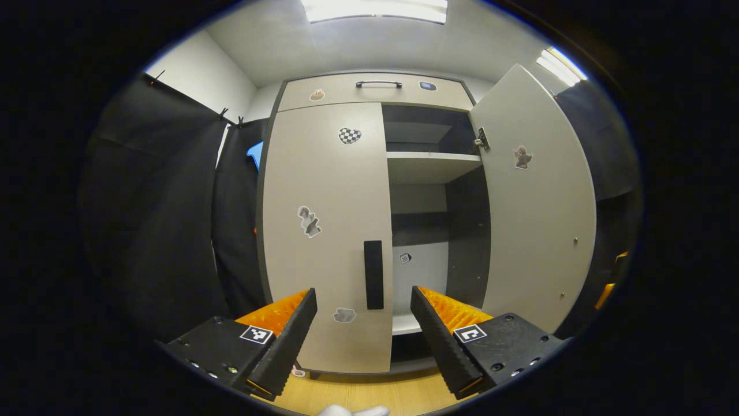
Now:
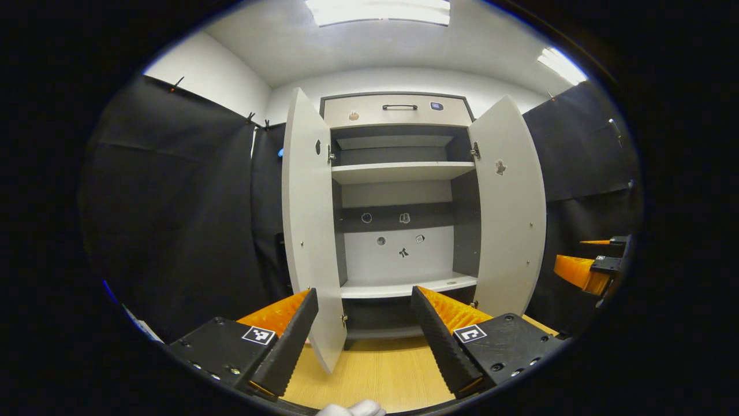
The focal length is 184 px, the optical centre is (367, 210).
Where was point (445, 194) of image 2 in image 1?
[439, 202]
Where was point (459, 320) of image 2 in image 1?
on the gripper
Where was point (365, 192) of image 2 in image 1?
hidden
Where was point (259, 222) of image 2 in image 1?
[224, 229]
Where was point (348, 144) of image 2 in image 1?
hidden
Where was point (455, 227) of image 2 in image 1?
[450, 244]
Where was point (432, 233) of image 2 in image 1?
[420, 251]
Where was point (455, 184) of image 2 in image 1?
[450, 190]
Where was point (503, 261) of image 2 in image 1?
[519, 287]
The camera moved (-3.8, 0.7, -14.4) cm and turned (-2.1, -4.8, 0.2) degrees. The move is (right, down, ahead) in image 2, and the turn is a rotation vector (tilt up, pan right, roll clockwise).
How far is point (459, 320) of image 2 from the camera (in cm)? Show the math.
Same point in image 1: it moves with the camera, so can't triangulate
Depth by eye ≈ 8.4 cm
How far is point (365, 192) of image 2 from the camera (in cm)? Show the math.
Same point in image 1: hidden, so can't triangulate
Depth by eye ≈ 72.1 cm
